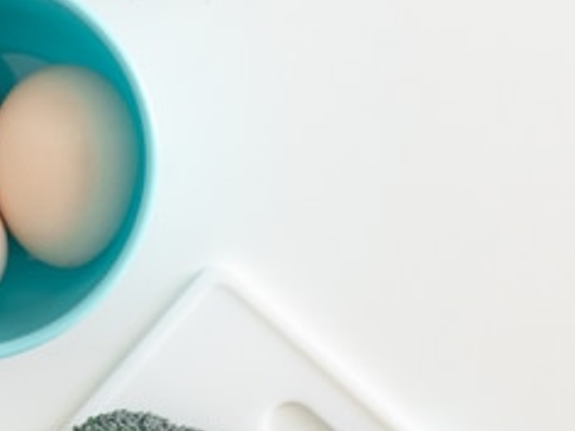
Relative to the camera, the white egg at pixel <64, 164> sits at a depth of 65 cm.
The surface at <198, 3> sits 69 cm from the camera.
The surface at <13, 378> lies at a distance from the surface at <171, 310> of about 5 cm.
